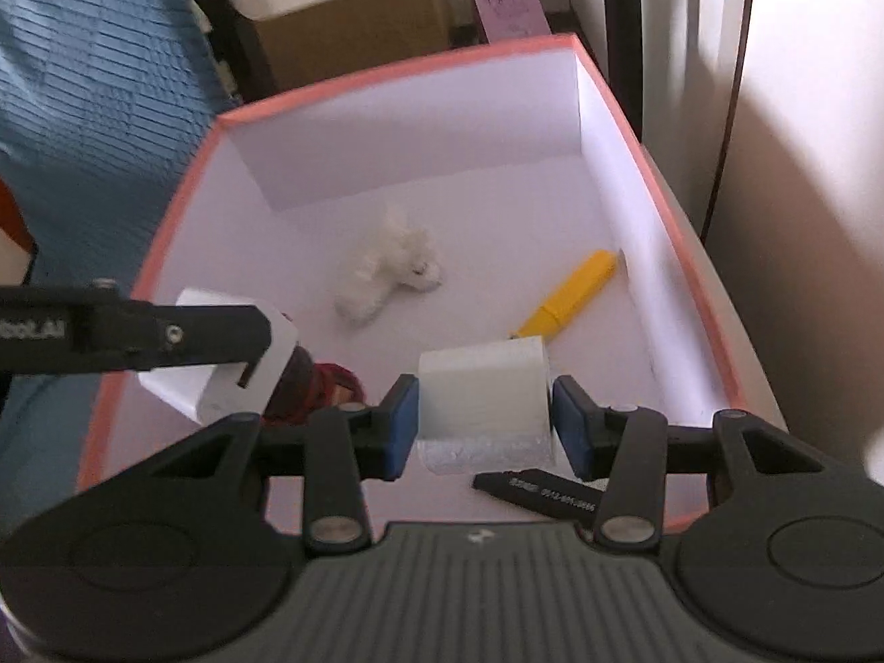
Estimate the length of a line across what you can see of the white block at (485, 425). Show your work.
Physical size: about 3.5 cm
Edge pixels: (475, 345), (491, 469)
Size in pixels = sqrt((491 - 475)^2 + (469 - 345)^2) = 125 px
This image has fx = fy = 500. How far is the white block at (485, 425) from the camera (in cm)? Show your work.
Distance from the camera = focal length * physical size / size in pixels = 500 * 3.5 / 125 = 14.0 cm
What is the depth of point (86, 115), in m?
0.347
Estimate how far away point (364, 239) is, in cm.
38.4
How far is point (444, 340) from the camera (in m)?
0.323
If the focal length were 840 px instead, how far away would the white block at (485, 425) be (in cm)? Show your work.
Distance from the camera = focal length * physical size / size in pixels = 840 * 3.5 / 125 = 23.5 cm
